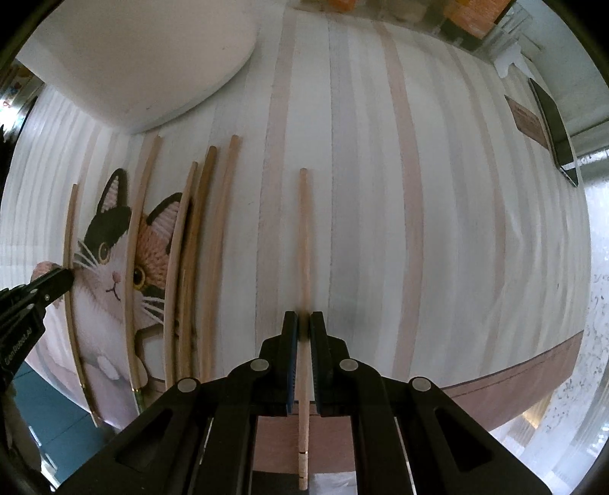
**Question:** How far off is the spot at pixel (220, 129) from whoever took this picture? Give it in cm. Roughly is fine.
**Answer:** 13 centimetres

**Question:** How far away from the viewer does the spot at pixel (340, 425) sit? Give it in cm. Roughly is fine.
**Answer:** 13 centimetres

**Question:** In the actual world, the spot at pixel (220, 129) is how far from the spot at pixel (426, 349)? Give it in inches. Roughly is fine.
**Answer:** 8 inches

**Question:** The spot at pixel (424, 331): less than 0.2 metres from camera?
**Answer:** yes

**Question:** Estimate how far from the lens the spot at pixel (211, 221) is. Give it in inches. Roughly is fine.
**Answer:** 5 inches

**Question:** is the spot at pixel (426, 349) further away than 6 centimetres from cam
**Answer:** yes

